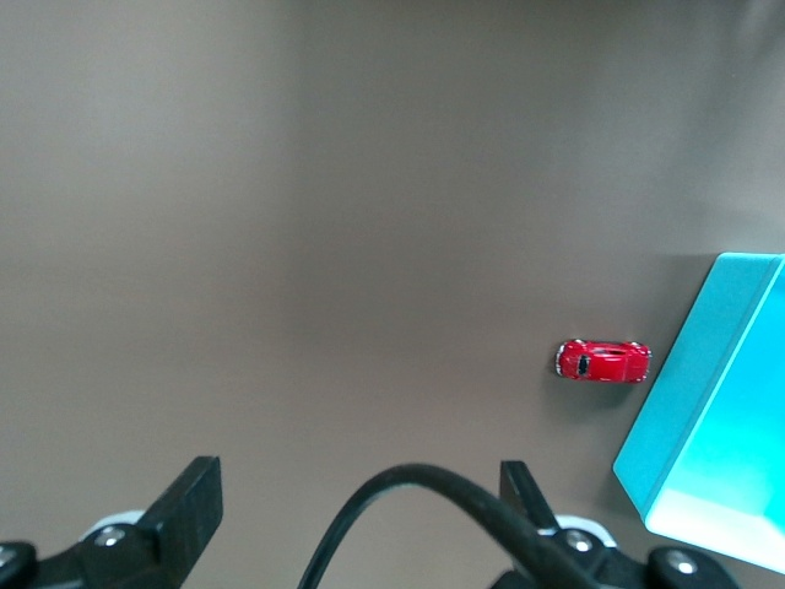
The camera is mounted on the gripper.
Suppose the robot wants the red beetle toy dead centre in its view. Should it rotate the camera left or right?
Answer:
right
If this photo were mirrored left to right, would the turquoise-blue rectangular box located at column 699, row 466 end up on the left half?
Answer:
yes
